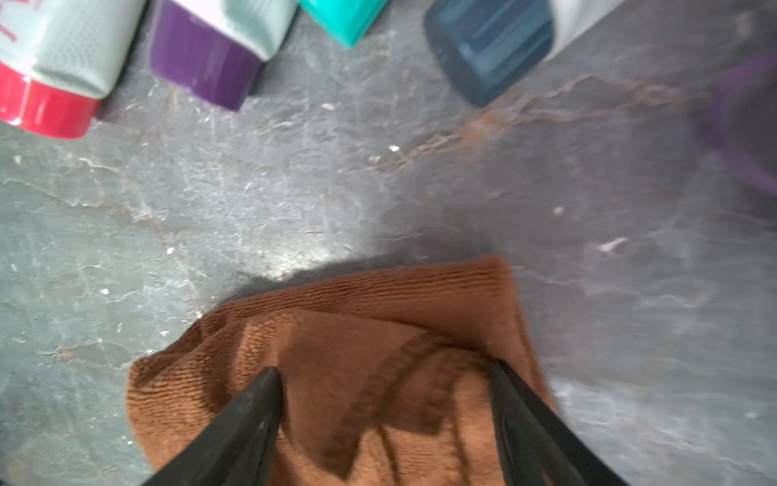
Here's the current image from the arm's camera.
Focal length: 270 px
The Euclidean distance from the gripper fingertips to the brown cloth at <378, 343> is 0.021 metres.
